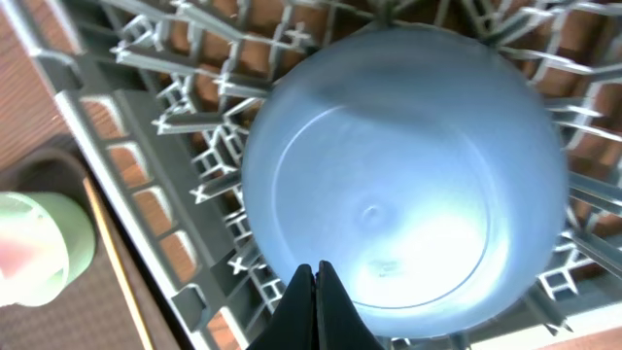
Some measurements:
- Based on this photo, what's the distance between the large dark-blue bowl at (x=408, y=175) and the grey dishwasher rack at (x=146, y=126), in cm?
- Approx. 21.5 cm
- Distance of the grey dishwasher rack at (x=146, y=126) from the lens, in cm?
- Approx. 26.0 cm
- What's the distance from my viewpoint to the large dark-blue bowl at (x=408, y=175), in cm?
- Approx. 15.8 cm
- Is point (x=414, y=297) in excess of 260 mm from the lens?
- No
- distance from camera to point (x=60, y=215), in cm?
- Approx. 31.3 cm
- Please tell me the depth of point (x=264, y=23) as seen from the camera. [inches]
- Approx. 10.3 in
